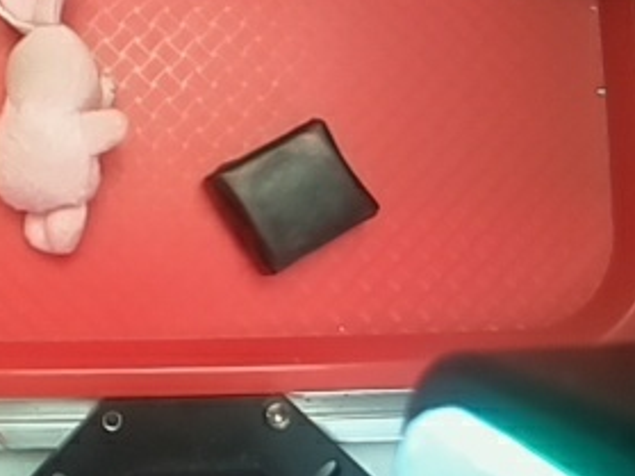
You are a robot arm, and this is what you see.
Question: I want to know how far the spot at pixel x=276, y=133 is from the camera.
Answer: Roughly 29 centimeters

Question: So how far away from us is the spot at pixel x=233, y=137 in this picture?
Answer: Roughly 28 centimeters

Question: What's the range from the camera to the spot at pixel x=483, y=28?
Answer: Roughly 31 centimeters

